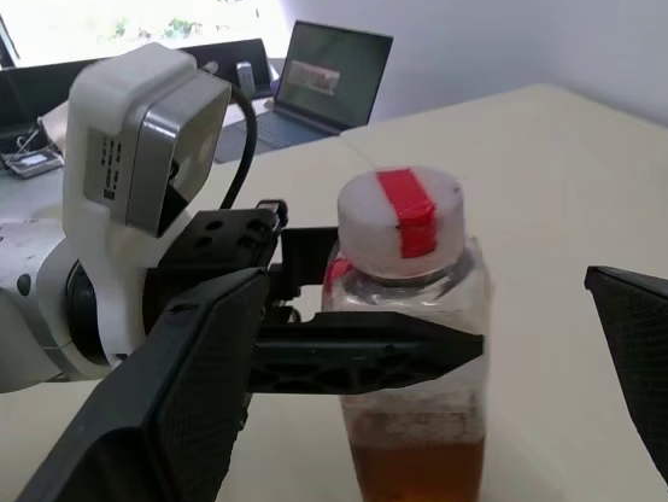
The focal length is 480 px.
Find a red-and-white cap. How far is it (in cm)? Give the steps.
Location: (398, 221)
Edges: (339, 226), (463, 219)
Size in the image = √((463 − 339)² + (226 − 219)²) = 124 px
Actual size ≈ 3.4 cm
Distance from the camera = focal length × actual size / size in the image = 480 × 3.4 / 124 = 13.2 cm
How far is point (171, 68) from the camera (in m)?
0.126
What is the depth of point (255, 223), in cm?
17.0
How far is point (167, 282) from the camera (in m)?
0.147
